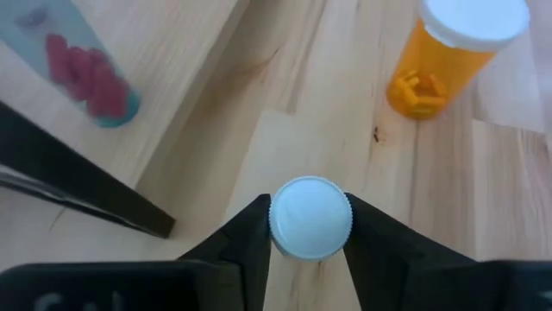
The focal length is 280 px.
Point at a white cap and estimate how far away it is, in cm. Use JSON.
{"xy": [311, 212], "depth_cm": 8.8}
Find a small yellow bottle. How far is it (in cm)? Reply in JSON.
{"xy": [464, 28], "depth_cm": 12.0}
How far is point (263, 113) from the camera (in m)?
0.179
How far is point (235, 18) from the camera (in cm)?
16.2
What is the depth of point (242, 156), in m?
0.166
